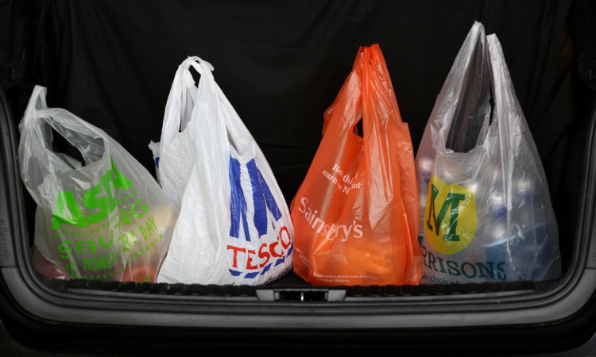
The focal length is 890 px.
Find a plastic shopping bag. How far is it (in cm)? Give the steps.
Location: (482, 179)
Endpoints: (473, 27), (492, 279)
Size in pixels = sqrt((492 - 473)^2 + (279 - 27)^2) = 253 px
Physical size: about 45.1 cm
Distance from the camera = focal length * physical size / size in pixels = 890 * 45.1 / 253 = 158.7 cm
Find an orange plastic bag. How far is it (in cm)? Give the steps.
Location: (360, 190)
Endpoints: (353, 282), (374, 44)
Size in pixels = sqrt((374 - 353)^2 + (282 - 44)^2) = 239 px
Physical size: about 43.8 cm
Distance from the camera = focal length * physical size / size in pixels = 890 * 43.8 / 239 = 163.1 cm
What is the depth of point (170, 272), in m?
1.582
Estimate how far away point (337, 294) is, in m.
1.348
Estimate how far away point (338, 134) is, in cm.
165.1
